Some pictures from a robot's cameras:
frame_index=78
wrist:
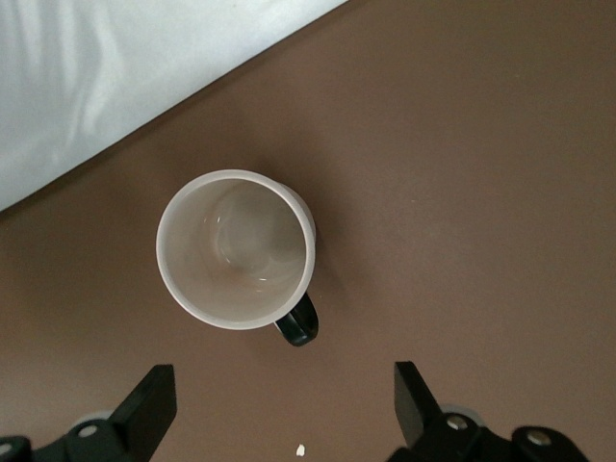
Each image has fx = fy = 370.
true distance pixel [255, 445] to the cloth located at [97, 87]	32.7 centimetres.
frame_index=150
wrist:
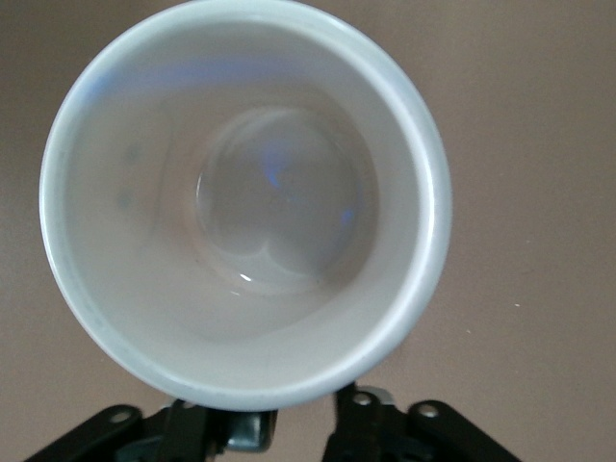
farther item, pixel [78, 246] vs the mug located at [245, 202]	The mug located at [245, 202].
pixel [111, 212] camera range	10.4 centimetres.
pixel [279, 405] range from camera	8.8 centimetres.
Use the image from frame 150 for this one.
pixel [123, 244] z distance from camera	10.7 centimetres.
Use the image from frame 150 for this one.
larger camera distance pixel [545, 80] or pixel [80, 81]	Pixel [545, 80].
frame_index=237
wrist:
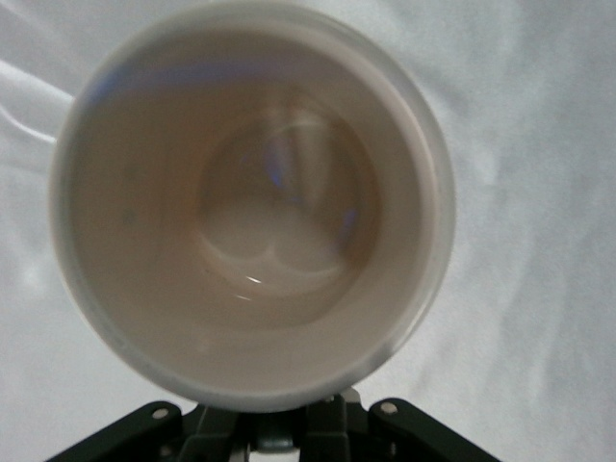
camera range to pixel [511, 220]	21.1 centimetres.
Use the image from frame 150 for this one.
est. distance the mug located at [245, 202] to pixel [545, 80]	14.3 centimetres.
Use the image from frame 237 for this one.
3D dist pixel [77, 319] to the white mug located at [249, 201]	12.8 centimetres.
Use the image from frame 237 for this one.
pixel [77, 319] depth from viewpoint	20.7 centimetres.
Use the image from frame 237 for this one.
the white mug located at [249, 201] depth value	16.4 centimetres.
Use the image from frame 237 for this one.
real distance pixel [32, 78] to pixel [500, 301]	28.7 centimetres.
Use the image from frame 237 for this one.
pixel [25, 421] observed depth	21.0 centimetres.
